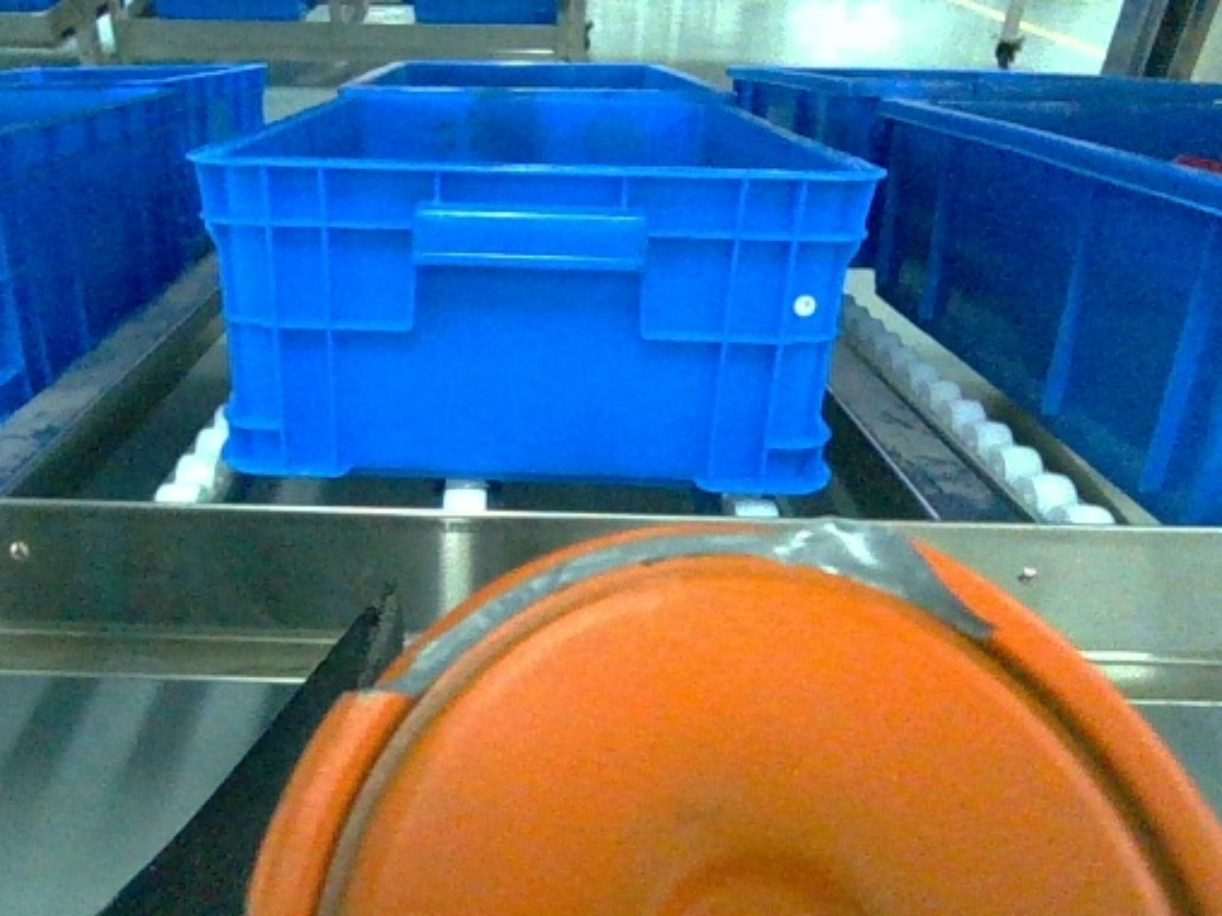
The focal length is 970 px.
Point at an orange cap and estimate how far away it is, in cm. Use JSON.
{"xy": [702, 746], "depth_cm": 8.1}
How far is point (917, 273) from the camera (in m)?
0.772
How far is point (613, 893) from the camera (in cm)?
7.6
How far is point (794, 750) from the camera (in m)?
0.080
